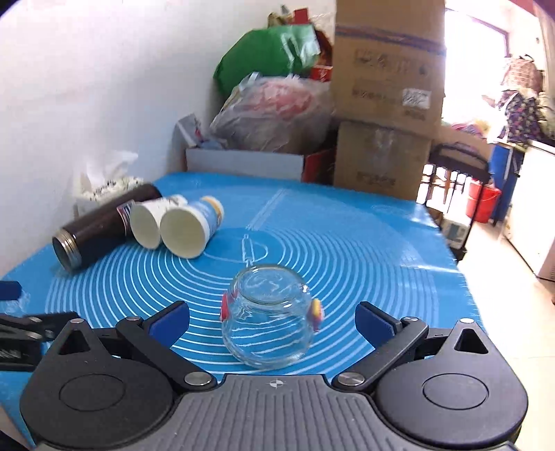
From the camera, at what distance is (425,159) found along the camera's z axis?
547mm

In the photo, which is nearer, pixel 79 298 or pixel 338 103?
pixel 79 298

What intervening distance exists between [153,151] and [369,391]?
0.707m

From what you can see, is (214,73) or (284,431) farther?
(214,73)

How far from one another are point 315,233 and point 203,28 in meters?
0.771

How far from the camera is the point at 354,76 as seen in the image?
450 mm

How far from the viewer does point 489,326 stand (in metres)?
0.760

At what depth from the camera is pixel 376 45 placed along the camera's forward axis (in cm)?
39.4

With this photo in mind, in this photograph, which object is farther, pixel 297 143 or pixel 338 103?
pixel 297 143

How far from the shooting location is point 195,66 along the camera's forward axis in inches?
25.31

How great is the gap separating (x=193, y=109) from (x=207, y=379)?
0.834 meters

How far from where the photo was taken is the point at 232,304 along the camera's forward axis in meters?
0.190

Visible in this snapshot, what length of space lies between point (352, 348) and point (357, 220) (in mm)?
284

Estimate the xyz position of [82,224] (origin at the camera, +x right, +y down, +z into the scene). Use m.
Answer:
(-0.259, -0.026, 0.274)

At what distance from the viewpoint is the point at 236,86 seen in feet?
2.291

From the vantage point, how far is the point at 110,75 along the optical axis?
0.383m

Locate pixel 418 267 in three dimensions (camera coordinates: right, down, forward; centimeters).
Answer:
(19.8, 3.3, 32.5)

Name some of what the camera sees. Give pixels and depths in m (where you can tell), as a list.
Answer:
- small clear glass cup (272,319)
- blue mat (347,250): 0.359 m
